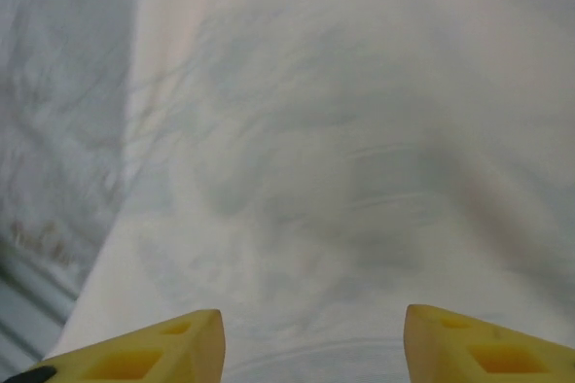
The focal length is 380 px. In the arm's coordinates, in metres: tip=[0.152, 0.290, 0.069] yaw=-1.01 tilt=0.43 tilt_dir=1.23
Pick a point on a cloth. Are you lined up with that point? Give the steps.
Cloth: pixel (371, 132)
Where the gripper would land: (352, 260)
Offset right in the picture ≈ 0.006 m
Offset up in the picture ≈ 0.048 m
Picture right, in the arm's axes = (cos(yaw), sin(yaw)) = (cos(-1.01), sin(-1.01)) = (0.532, -0.847)
Picture up, in the arm's axes = (-sin(yaw), cos(yaw)) = (0.847, 0.532)
Move = offset right × picture right + offset up × picture up = 0.006 × (0.532, -0.847) + 0.048 × (0.847, 0.532) = (0.044, 0.020) m
New position = tip + move = (0.152, 0.290) + (0.044, 0.020) = (0.196, 0.310) m
Length of the move = √(0.044² + 0.020²) = 0.048 m
Lined up (within 0.02 m)? 0.048 ≥ 0.02, so no
